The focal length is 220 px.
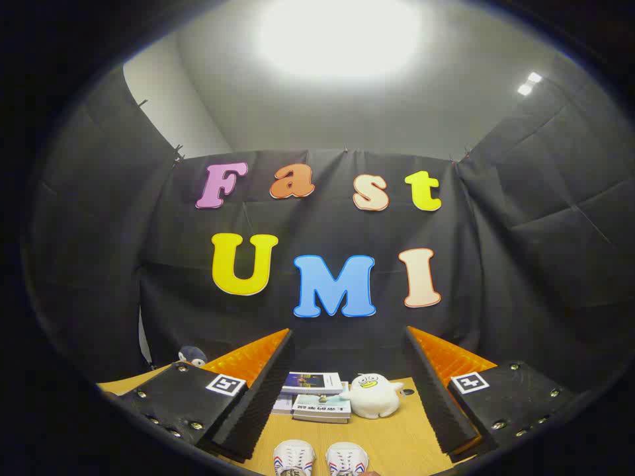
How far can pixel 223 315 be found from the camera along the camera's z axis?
890 millimetres

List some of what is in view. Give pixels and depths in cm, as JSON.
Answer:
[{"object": "books", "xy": [312, 401], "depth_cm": 47.3}]

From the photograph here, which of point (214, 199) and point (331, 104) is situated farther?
point (331, 104)

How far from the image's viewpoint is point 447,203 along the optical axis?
1.00 m

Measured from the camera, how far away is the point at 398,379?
0.69 m

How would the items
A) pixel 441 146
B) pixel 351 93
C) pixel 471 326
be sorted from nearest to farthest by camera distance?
pixel 471 326, pixel 351 93, pixel 441 146

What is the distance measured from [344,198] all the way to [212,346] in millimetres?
1073

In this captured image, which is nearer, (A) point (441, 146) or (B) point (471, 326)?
(B) point (471, 326)

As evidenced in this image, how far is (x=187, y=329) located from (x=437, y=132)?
3187 mm

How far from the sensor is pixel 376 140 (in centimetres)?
245.0

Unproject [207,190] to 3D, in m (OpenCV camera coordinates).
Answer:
(-0.642, -0.316, 1.114)

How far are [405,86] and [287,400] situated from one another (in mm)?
2868

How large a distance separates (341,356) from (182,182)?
1404 mm

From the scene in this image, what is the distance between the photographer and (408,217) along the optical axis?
1.01 metres

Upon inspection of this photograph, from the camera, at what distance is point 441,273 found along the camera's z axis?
34.44 inches

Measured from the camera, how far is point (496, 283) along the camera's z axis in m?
0.62

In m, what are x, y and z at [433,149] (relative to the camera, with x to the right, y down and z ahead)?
(1.493, -1.398, 2.372)

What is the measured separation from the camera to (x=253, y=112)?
219.2 centimetres
